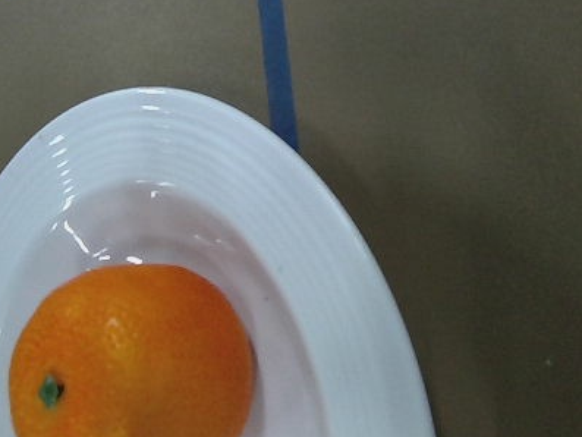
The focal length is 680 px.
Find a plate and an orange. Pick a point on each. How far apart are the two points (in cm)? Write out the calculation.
Plate: pixel (145, 175), depth ≈ 21.9 cm
Orange: pixel (132, 365), depth ≈ 18.0 cm
Difference in the image plane ≈ 5.0 cm
Depth difference = 21.9 − 18.0 = 3.9 cm
Total distance = √(difference in the image plane² + depth difference²) = √(5.0² + 3.9²) = 6.3 cm
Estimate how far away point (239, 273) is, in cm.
21.1
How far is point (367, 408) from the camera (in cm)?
15.7
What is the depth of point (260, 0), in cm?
23.6
